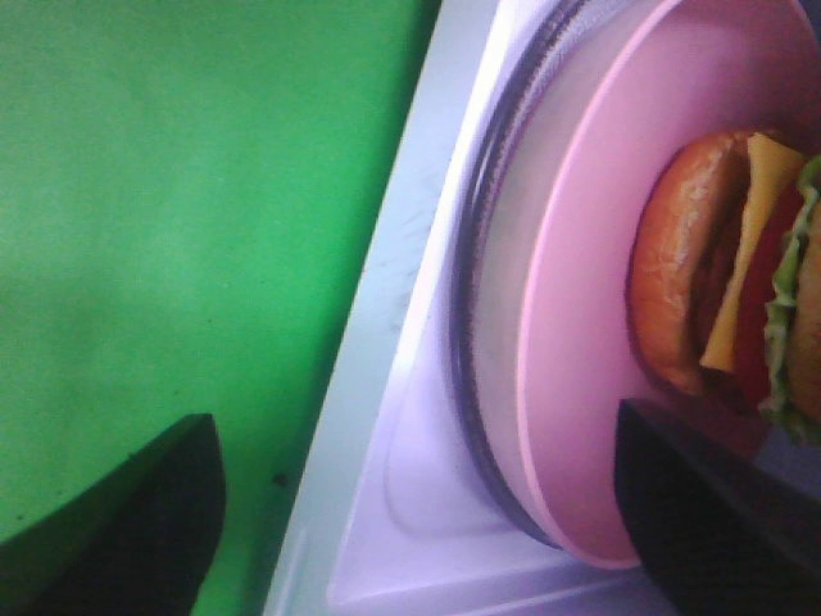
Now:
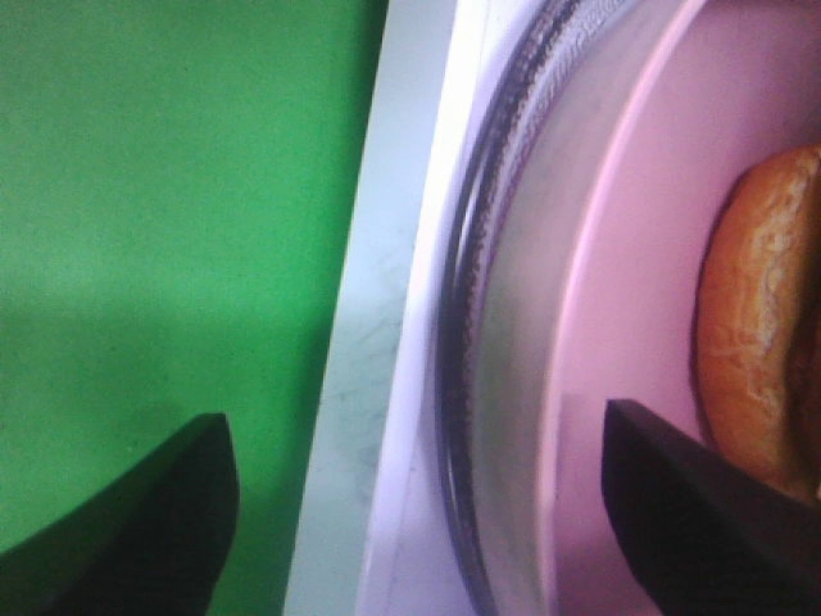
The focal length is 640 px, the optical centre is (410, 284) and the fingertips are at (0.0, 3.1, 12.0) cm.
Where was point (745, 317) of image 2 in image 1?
[668, 243]
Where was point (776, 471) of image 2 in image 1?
[677, 357]
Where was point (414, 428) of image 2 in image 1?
[437, 279]
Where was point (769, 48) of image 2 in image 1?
[713, 56]
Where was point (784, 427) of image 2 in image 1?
[686, 324]
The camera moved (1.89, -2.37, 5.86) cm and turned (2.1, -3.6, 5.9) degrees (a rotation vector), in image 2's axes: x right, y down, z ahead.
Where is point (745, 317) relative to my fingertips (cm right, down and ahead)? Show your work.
Same point in image 1: (668, 243)
Lens distortion: small
Without the rotation = (668, 243) rotated by (-2.1, 3.6, -5.9) degrees = (711, 237)
Parallax in y = 237 - 317 = -80 px
Pixels from centre = 237 - 284 = -47 px
Depth = (focal length * move down - pixels from centre * move ahead) / parallax = (640 * (-2.37) - (-47) * 5.86) / (-80) = (-1516.8 - (-275.42)) / (-80) = -1241.38 / (-80) = 15.5 cm
Right of the camera = (x - centre x) * depth / focal length = (745 - 410) * 15.5 / 640 = 8.1 cm
Down from the camera = (y - centre y) * depth / focal length = (317 - 284) * 15.5 / 640 = 0.8 cm
Offset = (right, down, depth) - fingertips = (8.1, 0.8, 15.5) - (0.0, 3.1, 12.0) = (8.1, -2.3, 3.5) cm
Would the fingertips close on that exact spot? no
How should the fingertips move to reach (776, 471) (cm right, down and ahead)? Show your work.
Same point in image 1: (677, 357)
Lens distortion: small
Without the rotation = (677, 357) rotated by (-2.1, 3.6, -5.9) degrees = (734, 352)
Parallax in y = 352 - 471 = -119 px
Pixels from centre = 352 - 284 = 68 px
Depth = (focal length * move down - pixels from centre * move ahead) / parallax = (640 * (-2.37) - 68 * 5.86) / (-119) = (-1516.8 - 398.48) / (-119) = -1915.28 / (-119) = 16.1 cm
Right of the camera = (x - centre x) * depth / focal length = (776 - 410) * 16.1 / 640 = 9.2 cm
Down from the camera = (y - centre y) * depth / focal length = (471 - 284) * 16.1 / 640 = 4.7 cm
Offset = (right, down, depth) - fingertips = (9.2, 4.7, 16.1) - (0.0, 3.1, 12.0) = (9.2, 1.6, 4.1) cm
Would the fingertips close on that exact spot? no
